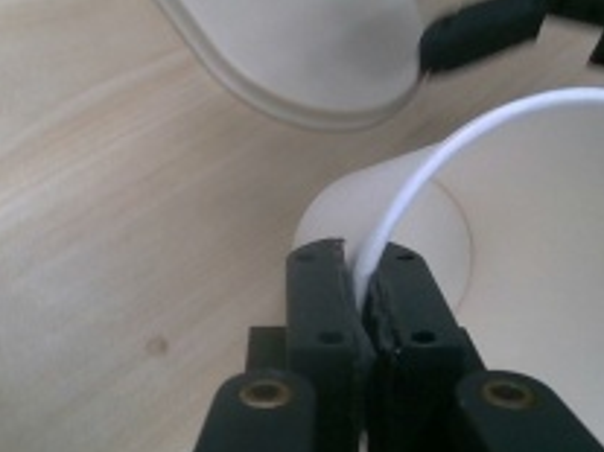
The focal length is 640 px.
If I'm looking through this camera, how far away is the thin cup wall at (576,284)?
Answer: Looks like 0.171 metres.
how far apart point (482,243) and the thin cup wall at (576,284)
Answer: Approximately 0.031 metres.
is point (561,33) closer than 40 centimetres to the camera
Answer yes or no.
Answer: yes
